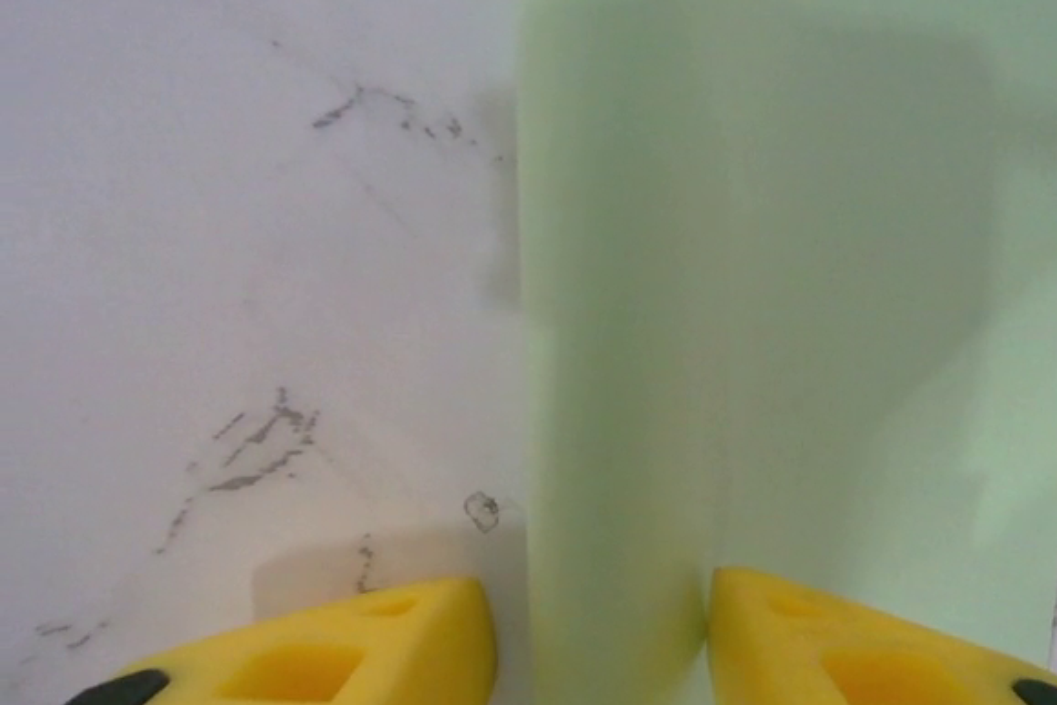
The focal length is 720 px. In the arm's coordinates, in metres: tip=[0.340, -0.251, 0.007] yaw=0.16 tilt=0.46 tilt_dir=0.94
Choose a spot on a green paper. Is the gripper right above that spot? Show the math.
Green paper: at (816, 168)
Where the gripper would land: (589, 603)
Gap right in the picture ≈ 0.030 m
Gap up in the picture ≈ 0.056 m
Picture right, in the arm's axes = (cos(yaw), sin(yaw)) = (cos(0.16), sin(0.16)) = (0.987, 0.159)
Picture up, in the arm's axes = (-sin(yaw), cos(yaw)) = (-0.159, 0.987)
Move = gap right × picture right + gap up × picture up = 0.030 × (0.987, 0.159) + 0.056 × (-0.159, 0.987) = (0.021, 0.060) m
Goal = tip + move = (0.340, -0.251) + (0.021, 0.060) = (0.361, -0.191) m
Distance to move = √(0.021² + 0.060²) = 0.064 m
Lined up (within 0.02 m)? 0.064 ≥ 0.02, so no
